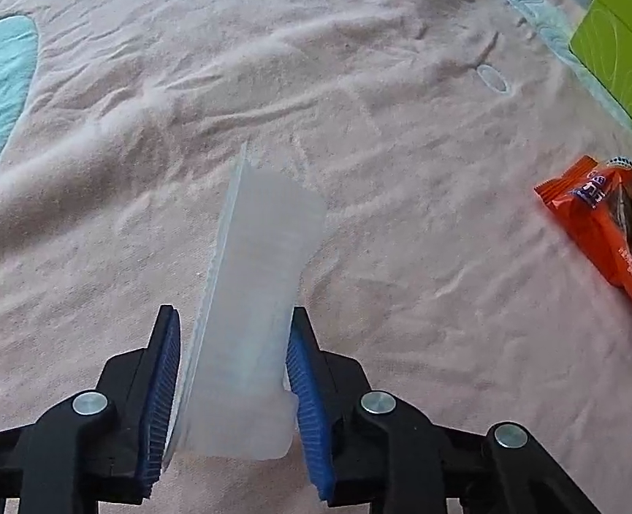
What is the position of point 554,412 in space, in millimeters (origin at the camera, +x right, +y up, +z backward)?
(108, -70, -172)

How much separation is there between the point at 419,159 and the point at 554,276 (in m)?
0.091

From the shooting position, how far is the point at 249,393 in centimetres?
11.5

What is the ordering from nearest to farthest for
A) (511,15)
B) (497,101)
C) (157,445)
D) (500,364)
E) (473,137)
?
(157,445) < (500,364) < (473,137) < (497,101) < (511,15)

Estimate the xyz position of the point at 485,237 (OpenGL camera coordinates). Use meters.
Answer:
(0.080, 0.007, -0.201)

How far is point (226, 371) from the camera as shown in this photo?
114 mm

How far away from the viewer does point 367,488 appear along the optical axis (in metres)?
0.073

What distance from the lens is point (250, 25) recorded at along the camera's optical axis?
0.225 meters

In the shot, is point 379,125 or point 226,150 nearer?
point 226,150

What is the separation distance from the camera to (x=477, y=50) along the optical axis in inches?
10.77

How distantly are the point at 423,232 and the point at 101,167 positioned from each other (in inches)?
5.42

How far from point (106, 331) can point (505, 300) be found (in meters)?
0.163

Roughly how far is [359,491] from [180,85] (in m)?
0.185

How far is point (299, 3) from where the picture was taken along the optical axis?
0.806ft

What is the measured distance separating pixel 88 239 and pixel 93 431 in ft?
0.330

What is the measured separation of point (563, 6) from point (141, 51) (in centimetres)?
42.6

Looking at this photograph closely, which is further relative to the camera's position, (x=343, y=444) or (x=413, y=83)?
(x=413, y=83)

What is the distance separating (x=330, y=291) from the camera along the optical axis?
169 mm

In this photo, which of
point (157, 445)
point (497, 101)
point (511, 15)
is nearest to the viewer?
point (157, 445)

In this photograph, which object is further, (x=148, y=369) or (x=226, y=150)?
(x=226, y=150)

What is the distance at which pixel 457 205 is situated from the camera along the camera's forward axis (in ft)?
0.671

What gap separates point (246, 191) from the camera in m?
0.136

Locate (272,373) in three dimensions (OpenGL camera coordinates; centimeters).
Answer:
(-1.1, -3.2, -11.9)
